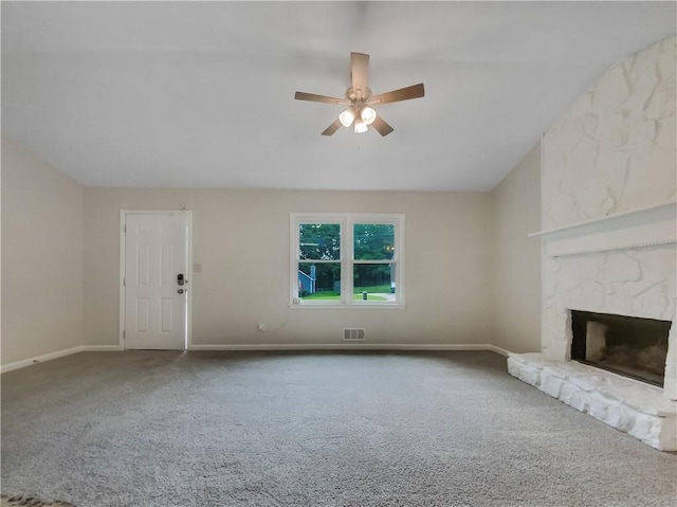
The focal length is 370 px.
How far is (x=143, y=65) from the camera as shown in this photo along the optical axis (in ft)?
10.6

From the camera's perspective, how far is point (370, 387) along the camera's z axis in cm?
355

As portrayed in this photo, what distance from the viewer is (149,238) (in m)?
5.38

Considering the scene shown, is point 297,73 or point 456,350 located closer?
point 297,73

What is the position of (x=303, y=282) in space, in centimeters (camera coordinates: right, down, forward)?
(-53, 43, 553)

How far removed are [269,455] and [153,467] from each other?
64cm

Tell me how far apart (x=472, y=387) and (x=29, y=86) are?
509 cm

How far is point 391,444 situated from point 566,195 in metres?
3.11

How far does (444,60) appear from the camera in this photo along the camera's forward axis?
10.5 ft

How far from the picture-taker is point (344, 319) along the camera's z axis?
545 centimetres

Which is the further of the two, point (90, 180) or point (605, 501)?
point (90, 180)

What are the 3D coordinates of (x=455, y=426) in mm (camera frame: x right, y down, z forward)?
(843, 1243, 2650)

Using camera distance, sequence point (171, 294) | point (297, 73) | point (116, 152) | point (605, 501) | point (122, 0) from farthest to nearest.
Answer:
point (171, 294)
point (116, 152)
point (297, 73)
point (122, 0)
point (605, 501)

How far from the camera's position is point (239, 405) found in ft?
10.0

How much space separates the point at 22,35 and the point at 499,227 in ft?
18.2

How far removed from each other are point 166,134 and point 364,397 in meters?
3.57

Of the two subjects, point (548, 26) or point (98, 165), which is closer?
point (548, 26)

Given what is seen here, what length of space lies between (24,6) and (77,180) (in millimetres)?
3038

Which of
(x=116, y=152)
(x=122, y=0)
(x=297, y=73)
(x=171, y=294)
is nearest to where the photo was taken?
(x=122, y=0)

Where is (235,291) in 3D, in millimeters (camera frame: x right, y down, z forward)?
(-1503, 555, 5359)

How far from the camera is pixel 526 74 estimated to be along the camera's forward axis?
338 cm

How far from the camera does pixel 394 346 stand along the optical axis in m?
5.41

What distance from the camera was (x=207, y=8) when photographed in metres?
2.62
